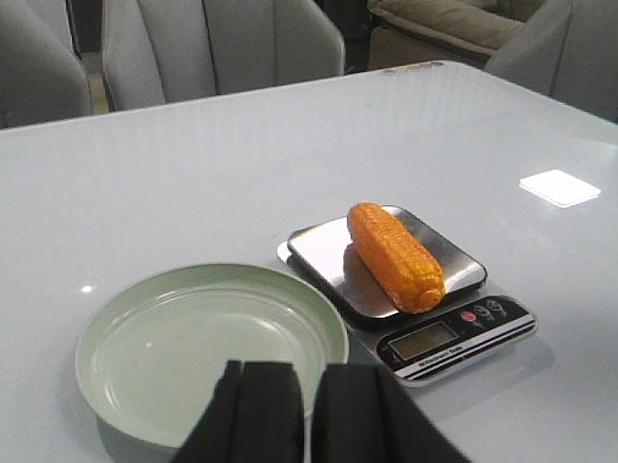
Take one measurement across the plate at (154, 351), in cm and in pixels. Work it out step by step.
Actual size ≈ 19.5 cm
Edge pixels: (77, 381), (341, 318)
Size in the image = √((341 - 77)² + (381 - 318)²) = 271 px
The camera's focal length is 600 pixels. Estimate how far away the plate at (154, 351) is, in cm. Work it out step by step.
Distance from the camera = focal length · actual size / size in the image = 600 · 19.5 / 271 = 43.2 cm
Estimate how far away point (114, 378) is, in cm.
43.4
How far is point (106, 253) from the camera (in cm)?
58.1
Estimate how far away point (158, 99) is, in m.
1.14
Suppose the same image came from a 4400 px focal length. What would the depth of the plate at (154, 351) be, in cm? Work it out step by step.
Distance from the camera = focal length · actual size / size in the image = 4400 · 19.5 / 271 = 316.6 cm
